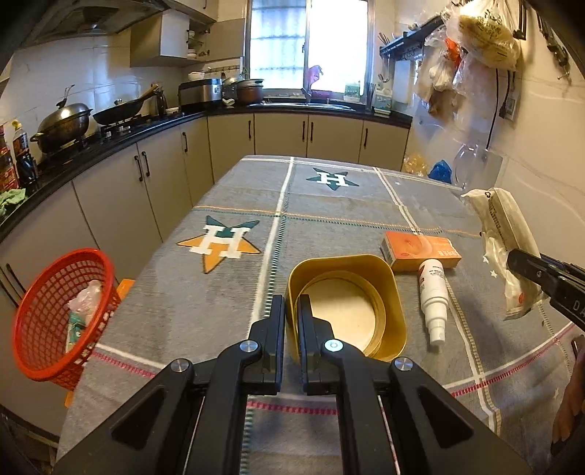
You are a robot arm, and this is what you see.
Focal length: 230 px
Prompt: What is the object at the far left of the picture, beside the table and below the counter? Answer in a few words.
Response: A red plastic basket

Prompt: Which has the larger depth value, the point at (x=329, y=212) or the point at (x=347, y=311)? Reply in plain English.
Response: My answer is the point at (x=329, y=212).

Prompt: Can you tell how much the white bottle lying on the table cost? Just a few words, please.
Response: Can't tell its price from the photo

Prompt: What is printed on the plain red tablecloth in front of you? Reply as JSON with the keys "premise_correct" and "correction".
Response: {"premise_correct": false, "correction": "The tablecloth is mostly grey, not plain red, and it has stripes and star shapes on it."}

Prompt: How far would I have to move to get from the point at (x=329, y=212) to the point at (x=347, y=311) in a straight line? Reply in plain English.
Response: About 223 millimetres apart.

